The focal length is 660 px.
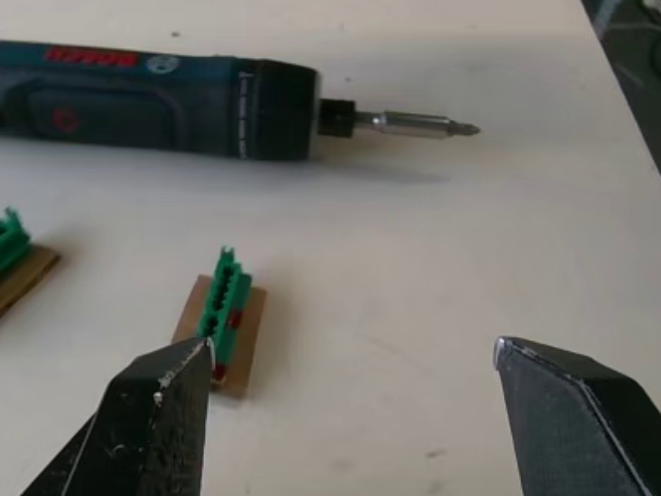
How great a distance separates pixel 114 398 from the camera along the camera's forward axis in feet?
0.234

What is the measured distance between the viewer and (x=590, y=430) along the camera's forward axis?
2.79 inches

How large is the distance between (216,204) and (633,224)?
0.175 metres

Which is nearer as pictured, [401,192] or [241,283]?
[241,283]

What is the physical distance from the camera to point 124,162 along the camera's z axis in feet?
0.895

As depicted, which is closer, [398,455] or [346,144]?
[398,455]

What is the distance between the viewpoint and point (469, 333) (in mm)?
236

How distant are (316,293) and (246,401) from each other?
5.1 centimetres

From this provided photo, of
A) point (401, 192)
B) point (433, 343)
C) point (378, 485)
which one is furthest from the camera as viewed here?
point (401, 192)

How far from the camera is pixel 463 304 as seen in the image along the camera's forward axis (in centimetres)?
24.5

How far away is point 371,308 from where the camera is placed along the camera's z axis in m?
0.238

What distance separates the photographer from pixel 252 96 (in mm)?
253

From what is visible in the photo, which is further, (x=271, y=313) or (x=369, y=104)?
(x=369, y=104)

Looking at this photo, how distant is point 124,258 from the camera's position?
241mm

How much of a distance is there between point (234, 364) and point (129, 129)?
0.110m

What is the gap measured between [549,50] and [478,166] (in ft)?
0.364

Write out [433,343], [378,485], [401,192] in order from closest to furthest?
[378,485] < [433,343] < [401,192]

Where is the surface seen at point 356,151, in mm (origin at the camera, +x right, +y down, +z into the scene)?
(11, -42, 292)

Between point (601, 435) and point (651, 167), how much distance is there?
0.275 meters

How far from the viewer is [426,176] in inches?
11.30

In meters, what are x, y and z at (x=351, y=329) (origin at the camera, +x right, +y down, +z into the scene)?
(0.007, 0.029, 0.231)

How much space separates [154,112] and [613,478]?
0.227 metres

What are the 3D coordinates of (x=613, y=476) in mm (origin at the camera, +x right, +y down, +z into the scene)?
(28, 23, 66)
